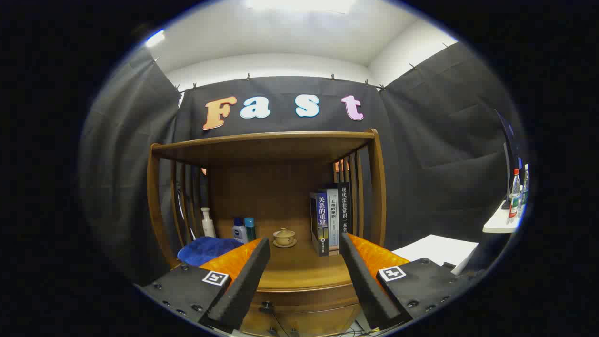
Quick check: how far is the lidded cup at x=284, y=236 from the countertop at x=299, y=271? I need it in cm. I get 20.2 centimetres.
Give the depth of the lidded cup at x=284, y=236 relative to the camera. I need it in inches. Maybe 21.6 inches.
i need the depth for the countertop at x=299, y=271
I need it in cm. 35.9 centimetres from the camera.
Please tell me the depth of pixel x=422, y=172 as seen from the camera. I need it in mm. 965 millimetres from the camera.
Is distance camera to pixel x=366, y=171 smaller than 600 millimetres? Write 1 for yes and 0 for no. 0
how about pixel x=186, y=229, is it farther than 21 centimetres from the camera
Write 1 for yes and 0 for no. 1
